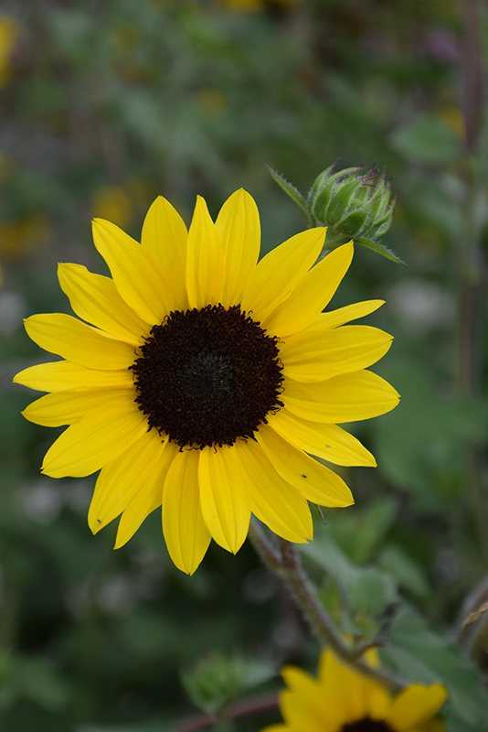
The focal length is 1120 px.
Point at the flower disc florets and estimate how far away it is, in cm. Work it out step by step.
Pixel: (207, 376)
Edge pixels: (136, 398), (277, 356)
Size in the image = √((277 − 136)² + (398 − 356)²) = 147 px
Physical size ≈ 3.1 cm
Depth = focal length × physical size ÷ size in the image = 1120 × 3.1 ÷ 147 = 23.6 cm
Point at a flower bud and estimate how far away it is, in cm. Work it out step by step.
Pixel: (348, 206)
Edge pixels: (270, 171), (390, 223)
Size in the image = √((390 − 270)² + (223 − 171)²) = 131 px
Physical size ≈ 2.6 cm
Depth = focal length × physical size ÷ size in the image = 1120 × 2.6 ÷ 131 = 22.2 cm
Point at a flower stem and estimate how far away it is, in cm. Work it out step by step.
Pixel: (312, 606)
Edge pixels: (250, 523), (395, 688)
Size in the image = √((395 − 250)² + (688 − 523)²) = 220 px
Physical size ≈ 4.5 cm
Depth = focal length × physical size ÷ size in the image = 1120 × 4.5 ÷ 220 = 22.9 cm
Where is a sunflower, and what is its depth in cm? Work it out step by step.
Pixel: (206, 380)
Edge pixels: (28, 333), (387, 410)
Size in the image = √((387 − 28)² + (410 − 333)²) = 367 px
Physical size ≈ 7.5 cm
Depth = focal length × physical size ÷ size in the image = 1120 × 7.5 ÷ 367 = 22.9 cm
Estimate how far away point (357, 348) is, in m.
0.223
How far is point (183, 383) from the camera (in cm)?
23.4
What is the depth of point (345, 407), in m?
0.225
